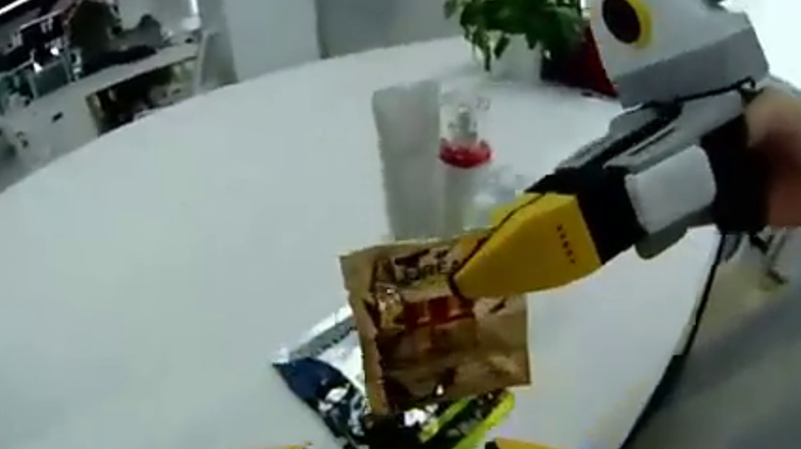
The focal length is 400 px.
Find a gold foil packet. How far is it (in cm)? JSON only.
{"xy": [433, 344], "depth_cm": 13.4}
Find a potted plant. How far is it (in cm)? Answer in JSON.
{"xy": [534, 10], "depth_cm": 74.9}
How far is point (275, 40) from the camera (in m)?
2.60
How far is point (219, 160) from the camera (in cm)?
61.9
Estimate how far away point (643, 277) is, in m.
0.35
